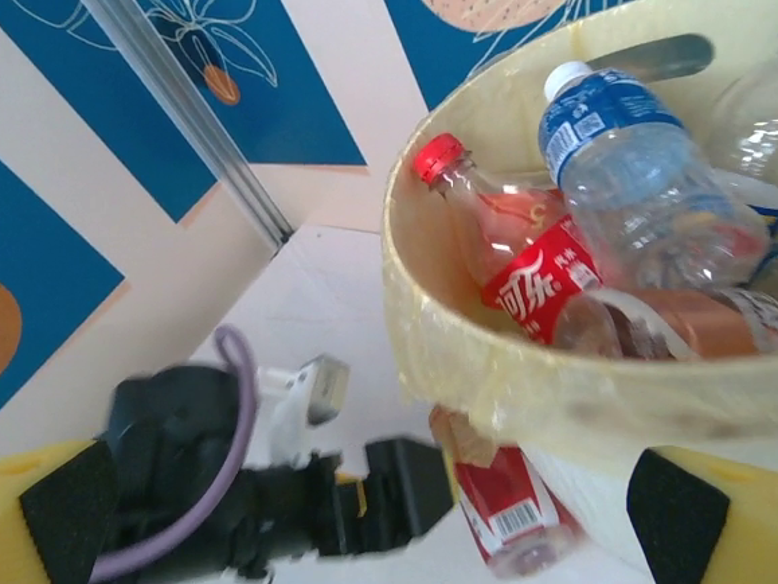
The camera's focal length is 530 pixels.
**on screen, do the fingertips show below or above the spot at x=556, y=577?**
In the picture, the fingertips are above the spot at x=556, y=577.

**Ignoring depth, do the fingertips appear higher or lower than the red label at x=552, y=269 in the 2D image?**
The fingertips are lower in the 2D image.

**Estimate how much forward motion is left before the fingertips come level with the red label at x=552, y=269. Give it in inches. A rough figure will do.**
Approx. 7 in.

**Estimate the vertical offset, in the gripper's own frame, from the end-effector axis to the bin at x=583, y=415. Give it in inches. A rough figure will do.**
Move 2 in down.

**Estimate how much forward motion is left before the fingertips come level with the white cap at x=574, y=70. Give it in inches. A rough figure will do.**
Approx. 10 in.

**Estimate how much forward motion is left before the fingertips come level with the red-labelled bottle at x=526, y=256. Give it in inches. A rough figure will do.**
Approx. 7 in.

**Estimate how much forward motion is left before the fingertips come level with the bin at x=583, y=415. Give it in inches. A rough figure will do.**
Approx. 3 in.

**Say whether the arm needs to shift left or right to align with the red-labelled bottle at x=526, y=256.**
From what I can see, right.

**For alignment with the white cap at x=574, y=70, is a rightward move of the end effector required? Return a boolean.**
true

